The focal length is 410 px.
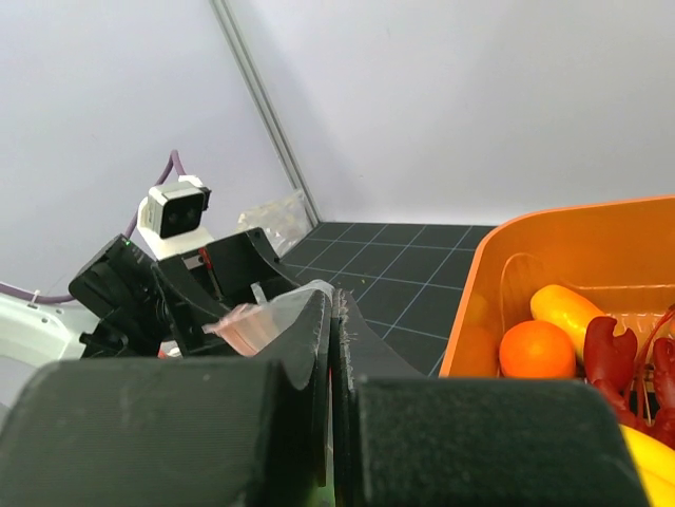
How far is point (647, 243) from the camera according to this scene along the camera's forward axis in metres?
0.427

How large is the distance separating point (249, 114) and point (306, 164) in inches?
7.16

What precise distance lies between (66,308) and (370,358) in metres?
0.420

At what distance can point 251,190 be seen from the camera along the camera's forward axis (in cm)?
101.4

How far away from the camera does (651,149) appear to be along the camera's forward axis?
580 mm

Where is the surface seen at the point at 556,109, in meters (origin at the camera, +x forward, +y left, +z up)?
(0.626, -0.333, 0.220)

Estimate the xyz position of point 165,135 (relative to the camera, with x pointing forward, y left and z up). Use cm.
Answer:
(85.3, 36.2, 24.3)

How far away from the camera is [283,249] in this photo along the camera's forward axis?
1.012m

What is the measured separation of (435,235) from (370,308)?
0.759 ft

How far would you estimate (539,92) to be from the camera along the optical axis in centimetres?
62.8

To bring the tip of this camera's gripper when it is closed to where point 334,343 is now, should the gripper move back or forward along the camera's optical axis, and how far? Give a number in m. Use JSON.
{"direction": "back", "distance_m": 0.050}

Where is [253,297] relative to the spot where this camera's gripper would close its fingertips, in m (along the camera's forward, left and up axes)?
(0.218, 0.073, -0.021)

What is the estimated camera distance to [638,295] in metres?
0.456

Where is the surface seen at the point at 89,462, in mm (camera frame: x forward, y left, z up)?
(29, 18, -15)

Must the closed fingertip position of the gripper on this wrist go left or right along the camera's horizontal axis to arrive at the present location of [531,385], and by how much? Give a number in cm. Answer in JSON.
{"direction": "right", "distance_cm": 1.8}

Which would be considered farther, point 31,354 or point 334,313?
point 31,354

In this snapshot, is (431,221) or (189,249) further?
(431,221)

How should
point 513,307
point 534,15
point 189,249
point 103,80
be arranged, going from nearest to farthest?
1. point 189,249
2. point 513,307
3. point 534,15
4. point 103,80

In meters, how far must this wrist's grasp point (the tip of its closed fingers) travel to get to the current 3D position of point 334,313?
0.032

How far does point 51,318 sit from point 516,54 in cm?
68.9

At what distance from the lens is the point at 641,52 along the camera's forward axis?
52.8 cm

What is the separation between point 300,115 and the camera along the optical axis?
38.32 inches

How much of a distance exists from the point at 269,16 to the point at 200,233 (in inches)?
27.04

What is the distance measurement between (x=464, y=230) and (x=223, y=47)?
0.672 meters

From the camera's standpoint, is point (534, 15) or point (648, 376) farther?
point (534, 15)

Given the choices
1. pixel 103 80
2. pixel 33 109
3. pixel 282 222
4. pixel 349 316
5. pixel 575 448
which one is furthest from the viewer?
pixel 282 222

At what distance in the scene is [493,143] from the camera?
28.30 inches
